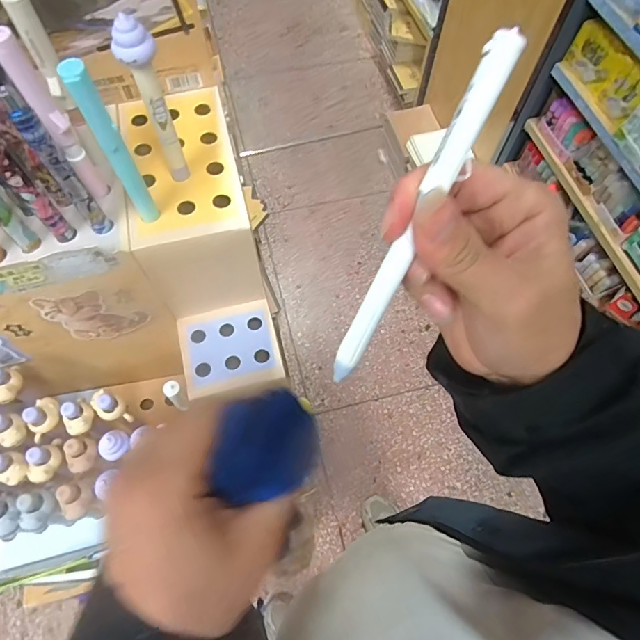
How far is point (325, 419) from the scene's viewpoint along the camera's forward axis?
150.1 cm

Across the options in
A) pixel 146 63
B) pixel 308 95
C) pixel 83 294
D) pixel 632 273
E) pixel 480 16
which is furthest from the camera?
pixel 308 95

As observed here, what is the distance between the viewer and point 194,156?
0.292 metres

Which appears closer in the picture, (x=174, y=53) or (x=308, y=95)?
(x=174, y=53)

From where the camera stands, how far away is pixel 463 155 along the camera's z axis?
0.166 m

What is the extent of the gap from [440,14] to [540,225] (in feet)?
5.915

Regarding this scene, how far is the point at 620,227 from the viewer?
1.055m

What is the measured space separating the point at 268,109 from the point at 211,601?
212.5 centimetres

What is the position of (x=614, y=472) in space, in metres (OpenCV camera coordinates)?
(0.162, 0.084, 0.246)

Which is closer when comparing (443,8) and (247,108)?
(443,8)

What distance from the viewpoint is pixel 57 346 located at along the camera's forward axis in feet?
1.086

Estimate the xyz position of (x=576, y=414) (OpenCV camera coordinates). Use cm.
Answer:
(12.8, 4.7, 22.4)

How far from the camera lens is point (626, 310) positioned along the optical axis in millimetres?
1116

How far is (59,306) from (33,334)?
0.136ft

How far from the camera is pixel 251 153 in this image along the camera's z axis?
6.402ft

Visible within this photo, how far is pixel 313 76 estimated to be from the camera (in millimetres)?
1988

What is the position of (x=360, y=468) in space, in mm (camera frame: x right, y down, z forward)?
(130, 473, 1425)

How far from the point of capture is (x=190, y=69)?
0.302m

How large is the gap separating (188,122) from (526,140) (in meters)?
1.286

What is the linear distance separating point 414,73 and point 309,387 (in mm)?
1356

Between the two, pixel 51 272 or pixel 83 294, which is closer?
pixel 51 272

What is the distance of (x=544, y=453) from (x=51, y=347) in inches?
13.19

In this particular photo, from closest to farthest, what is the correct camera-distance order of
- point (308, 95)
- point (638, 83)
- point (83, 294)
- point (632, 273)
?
point (83, 294), point (638, 83), point (632, 273), point (308, 95)
